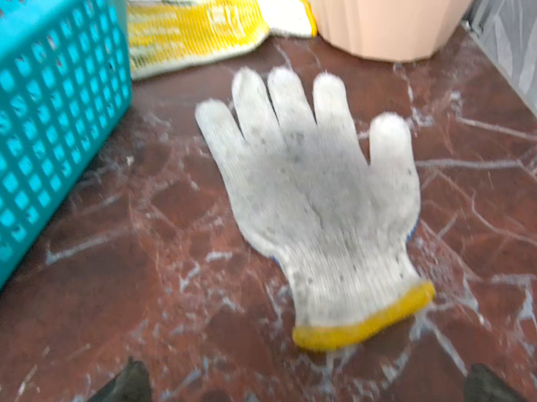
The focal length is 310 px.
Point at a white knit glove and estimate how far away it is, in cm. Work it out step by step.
Location: (317, 207)
Endpoints: (239, 229), (414, 161)
Size in pixels = sqrt((414 - 239)^2 + (229 - 161)^2) = 188 px
Actual size ≈ 13.3 cm
Depth = focal length * actual size / size in pixels = 310 * 13.3 / 188 = 21.9 cm
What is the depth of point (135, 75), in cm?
26.4
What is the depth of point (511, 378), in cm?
15.9
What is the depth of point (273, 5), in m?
0.344
